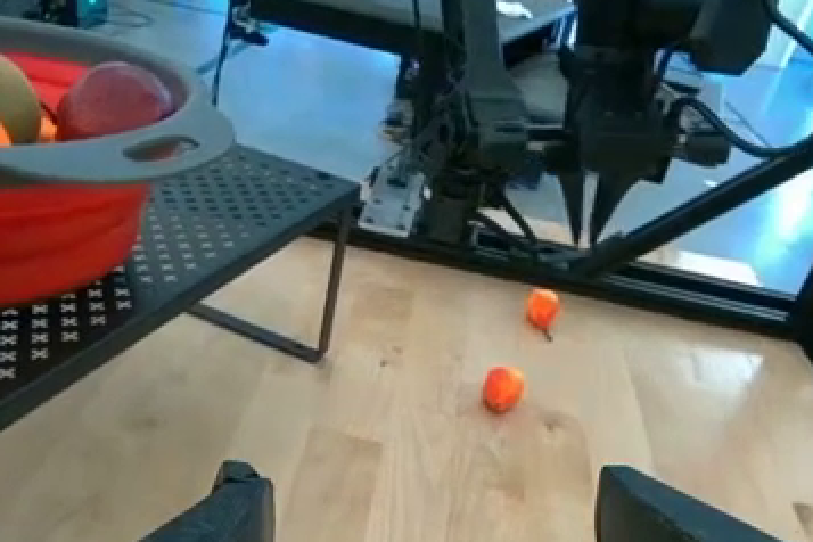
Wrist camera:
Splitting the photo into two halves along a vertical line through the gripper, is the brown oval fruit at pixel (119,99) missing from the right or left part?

right

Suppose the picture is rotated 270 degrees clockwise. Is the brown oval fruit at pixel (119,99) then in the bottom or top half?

bottom

